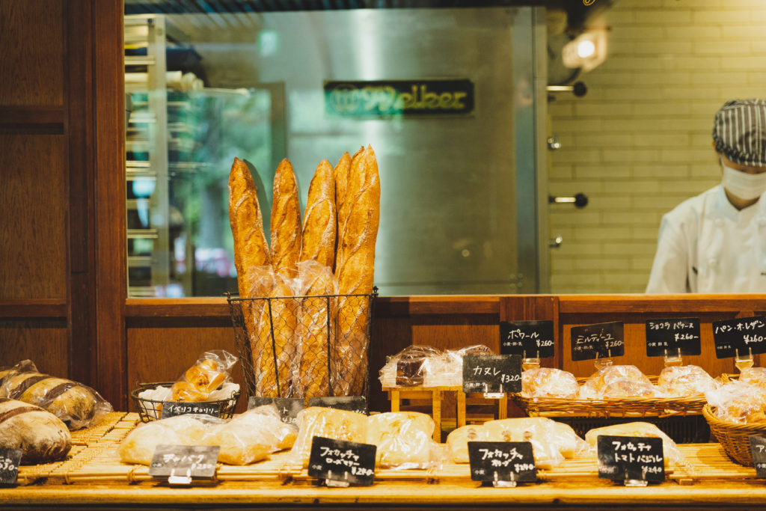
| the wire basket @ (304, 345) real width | 0.28m |
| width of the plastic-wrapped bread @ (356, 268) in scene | 0.08m |
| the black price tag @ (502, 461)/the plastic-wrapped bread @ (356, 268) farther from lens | The plastic-wrapped bread |
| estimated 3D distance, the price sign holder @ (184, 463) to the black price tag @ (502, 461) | 0.57m |
